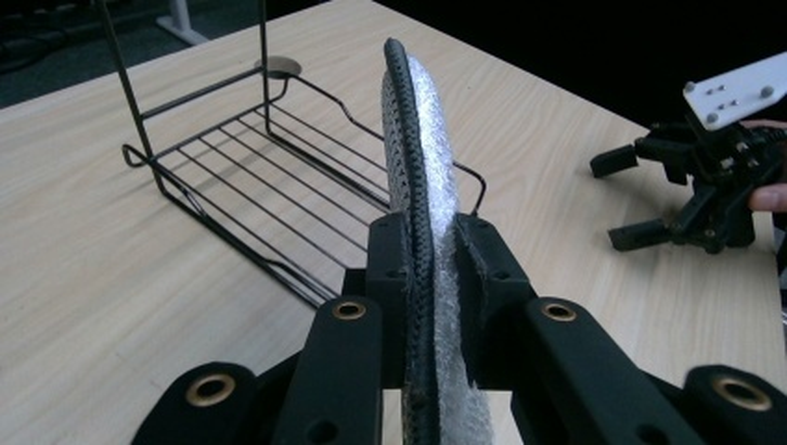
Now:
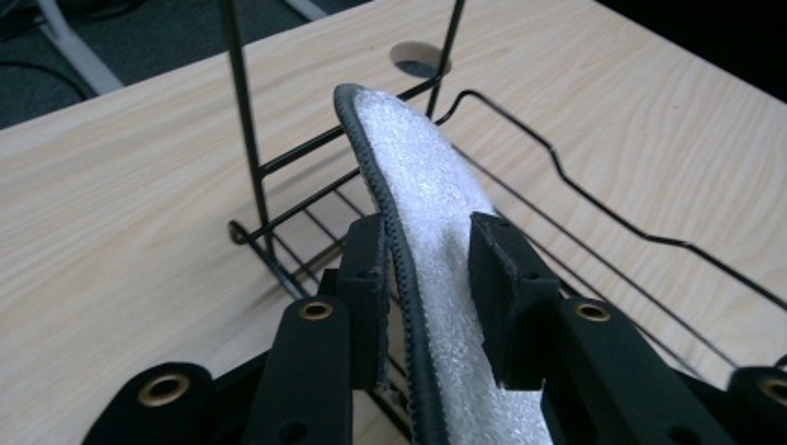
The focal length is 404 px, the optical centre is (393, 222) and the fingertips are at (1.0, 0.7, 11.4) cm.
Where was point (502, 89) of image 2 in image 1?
[338, 83]
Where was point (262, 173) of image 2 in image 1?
[142, 118]
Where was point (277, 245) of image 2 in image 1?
[164, 173]
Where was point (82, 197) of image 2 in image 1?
[15, 165]
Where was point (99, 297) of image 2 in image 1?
[36, 220]
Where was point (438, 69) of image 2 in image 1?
[262, 59]
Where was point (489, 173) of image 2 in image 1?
[323, 133]
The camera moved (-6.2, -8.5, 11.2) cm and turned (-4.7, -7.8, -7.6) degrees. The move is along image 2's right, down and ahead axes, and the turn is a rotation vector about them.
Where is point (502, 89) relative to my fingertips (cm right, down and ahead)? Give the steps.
Same point in image 1: (338, 83)
Lens distortion: small
With the camera's turn undone = (338, 83) rotated by (4.7, 7.8, 7.6) degrees = (414, 43)
Parallax in x = 414 − 502 = -88 px
Pixels from centre = 414 − 393 = 21 px
Depth = (focal length × move right − pixels from centre × move ahead) ÷ parallax = (404 × (-6.2) − 21 × 11.2) ÷ (-88) = (-2504.8 − 235.2) ÷ (-88) = -2740 ÷ (-88) = 31.1 cm
Right of the camera = (x − centre x) × depth ÷ focal length = (502 − 393) × 31.1 ÷ 404 = 8.4 cm
Down from the camera = (y − centre y) × depth ÷ focal length = (89 − 222) × 31.1 ÷ 404 = -10.2 cm
From the fingertips = (right, down, depth) − fingertips = (8.4, -10.2, 31.1) − (1.0, 0.7, 11.4) = (7.4, -10.9, 19.7) cm
Between the fingers? no
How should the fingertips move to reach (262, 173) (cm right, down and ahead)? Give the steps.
Same point in image 1: (142, 118)
Lens distortion: small
With the camera's turn undone = (142, 118) rotated by (4.7, 7.8, 7.6) degrees = (224, 63)
Parallax in y = 63 − 173 = -110 px
Pixels from centre = 63 − 222 = -159 px
Depth = (focal length × move down − pixels from centre × move ahead) ÷ parallax = (404 × (-8.5) − (-159) × 11.2) ÷ (-110) = (-3434 − (-1780.8)) ÷ (-110) = -1653.2 ÷ (-110) = 15.0 cm
Right of the camera = (x − centre x) × depth ÷ focal length = (262 − 393) × 15.0 ÷ 404 = -4.9 cm
Down from the camera = (y − centre y) × depth ÷ focal length = (173 − 222) × 15.0 ÷ 404 = -1.8 cm
From the fingertips = (right, down, depth) − fingertips = (-4.9, -1.8, 15.0) − (1.0, 0.7, 11.4) = (-5.9, -2.5, 3.6) cm
Between the fingers? no
